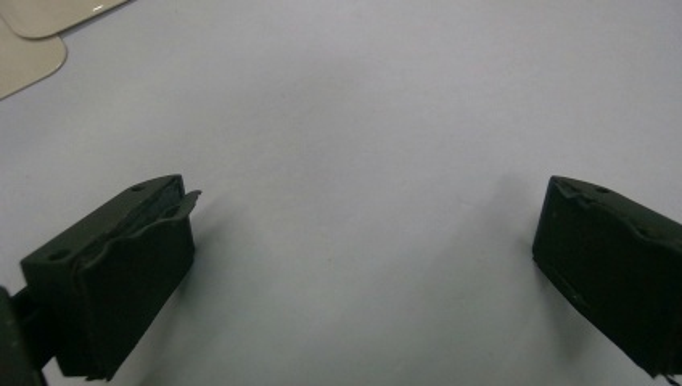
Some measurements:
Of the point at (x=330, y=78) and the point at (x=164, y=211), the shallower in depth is the point at (x=164, y=211).
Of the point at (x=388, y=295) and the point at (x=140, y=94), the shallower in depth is the point at (x=388, y=295).
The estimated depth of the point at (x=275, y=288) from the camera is 9 cm.
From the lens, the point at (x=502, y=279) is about 9 cm away.
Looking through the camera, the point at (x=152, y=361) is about 8 cm away.
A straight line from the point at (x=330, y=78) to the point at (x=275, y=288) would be 7 cm long.
